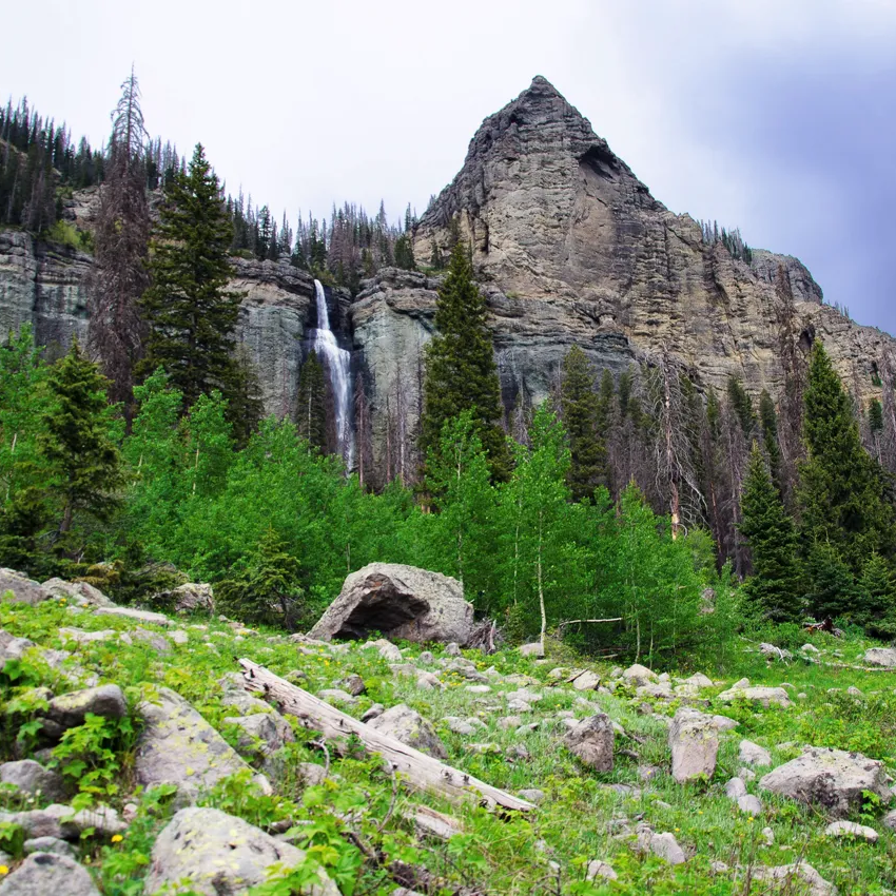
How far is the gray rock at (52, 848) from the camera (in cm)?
334.0
